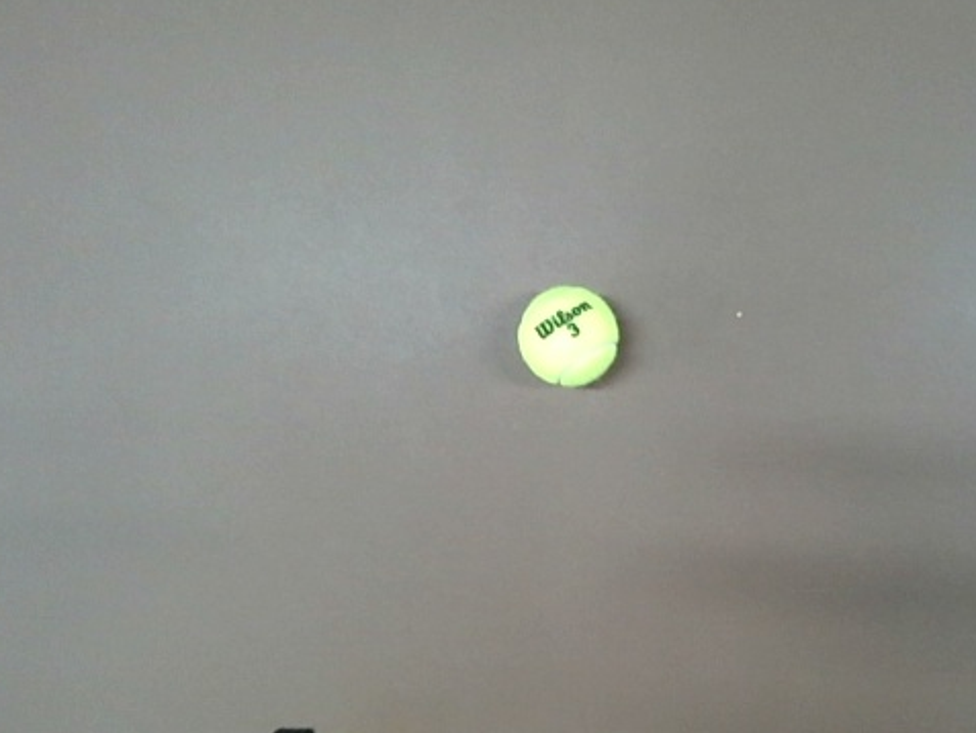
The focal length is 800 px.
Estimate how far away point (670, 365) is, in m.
0.582
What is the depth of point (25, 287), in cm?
59.7
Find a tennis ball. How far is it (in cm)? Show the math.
Pixel: (569, 324)
Endpoints: (518, 336), (618, 336)
Apparent size = 618 - 518 = 100 px
Physical size ~ 6.7 cm
Distance = focal length * physical size / apparent size = 800 * 6.7 / 100 = 53.6 cm
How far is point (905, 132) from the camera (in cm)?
54.8
